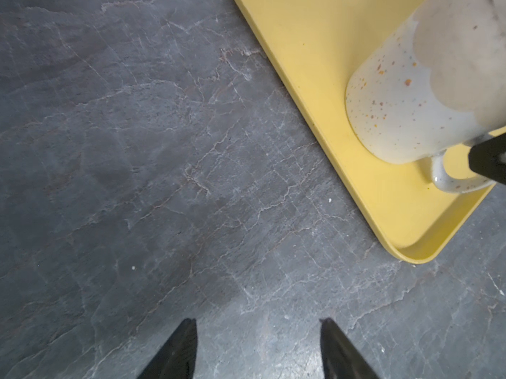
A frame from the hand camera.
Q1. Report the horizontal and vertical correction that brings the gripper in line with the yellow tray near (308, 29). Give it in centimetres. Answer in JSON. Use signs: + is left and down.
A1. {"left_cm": -4.4, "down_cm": -11.1}

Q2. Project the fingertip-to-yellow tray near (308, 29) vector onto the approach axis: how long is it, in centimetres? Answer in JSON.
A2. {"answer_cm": 17.5}

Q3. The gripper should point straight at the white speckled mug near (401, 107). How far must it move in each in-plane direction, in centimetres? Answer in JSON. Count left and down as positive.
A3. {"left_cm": -9.5, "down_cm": -6.4}

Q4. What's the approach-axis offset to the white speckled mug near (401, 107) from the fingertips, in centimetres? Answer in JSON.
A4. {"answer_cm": 10.2}

